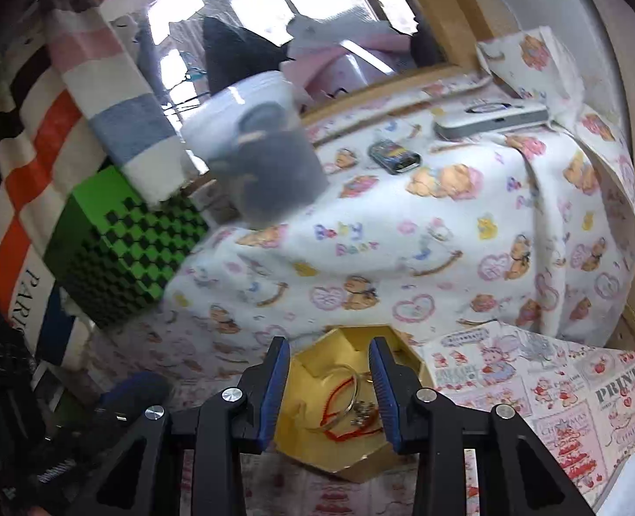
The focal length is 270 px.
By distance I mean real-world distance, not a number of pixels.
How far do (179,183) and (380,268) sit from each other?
0.20m

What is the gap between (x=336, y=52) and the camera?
266 millimetres

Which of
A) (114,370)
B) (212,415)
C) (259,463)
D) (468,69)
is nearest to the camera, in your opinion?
(212,415)

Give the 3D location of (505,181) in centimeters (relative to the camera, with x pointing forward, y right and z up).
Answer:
(13.6, 11.9, 5.1)

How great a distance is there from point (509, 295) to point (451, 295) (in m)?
0.06

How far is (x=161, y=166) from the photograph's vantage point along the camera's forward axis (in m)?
0.22

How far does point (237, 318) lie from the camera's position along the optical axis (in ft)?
0.79

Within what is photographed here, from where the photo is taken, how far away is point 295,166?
7.34 inches

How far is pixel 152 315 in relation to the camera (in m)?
0.26

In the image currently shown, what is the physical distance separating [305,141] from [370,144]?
77 millimetres

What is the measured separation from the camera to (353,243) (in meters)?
0.17

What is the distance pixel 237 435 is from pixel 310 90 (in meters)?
0.36

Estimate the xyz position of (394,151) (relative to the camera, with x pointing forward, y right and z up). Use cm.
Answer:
(18.4, 5.6, 8.0)

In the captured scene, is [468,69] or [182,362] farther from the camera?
[182,362]

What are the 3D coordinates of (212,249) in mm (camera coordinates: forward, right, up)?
(231, -96, 9)

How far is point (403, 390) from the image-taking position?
0.08 metres

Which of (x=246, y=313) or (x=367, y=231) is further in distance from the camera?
(x=246, y=313)

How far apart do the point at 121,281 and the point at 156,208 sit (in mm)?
78

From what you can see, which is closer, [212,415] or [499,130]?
[212,415]

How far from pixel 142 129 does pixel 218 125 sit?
0.12 metres

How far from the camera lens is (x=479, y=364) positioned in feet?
0.58

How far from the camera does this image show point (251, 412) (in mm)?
69

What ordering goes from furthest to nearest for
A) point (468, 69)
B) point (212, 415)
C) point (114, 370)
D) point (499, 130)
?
1. point (114, 370)
2. point (468, 69)
3. point (499, 130)
4. point (212, 415)
